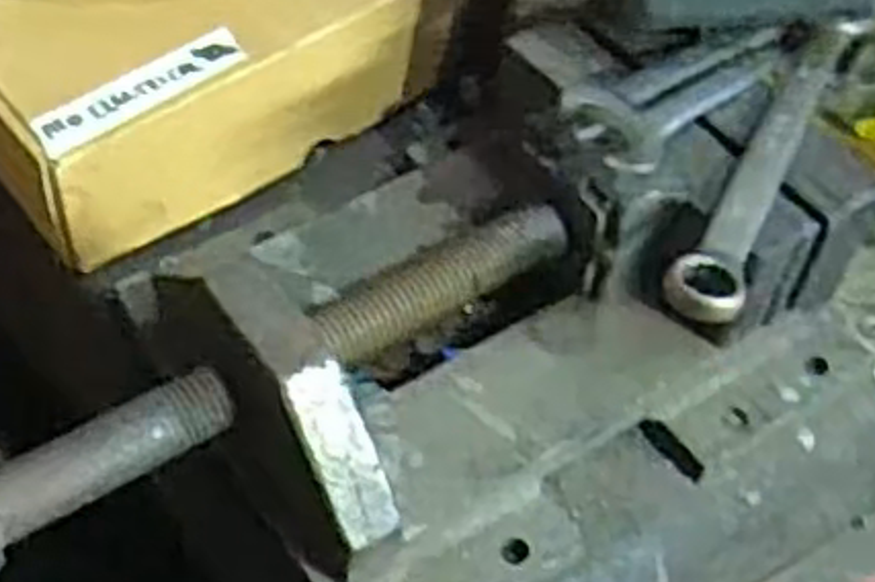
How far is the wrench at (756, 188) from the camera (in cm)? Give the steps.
Edge pixels: (837, 25), (687, 324)
True size parallel to the image plane ≈ 12.8 cm
Size in pixels = √((837 − 687)² + (324 − 25)²) = 335 px
Focal length ≈ 1240 px
Distance from the camera = focal length × true size / size in pixels = 1240 × 12.8 / 335 = 47.4 cm
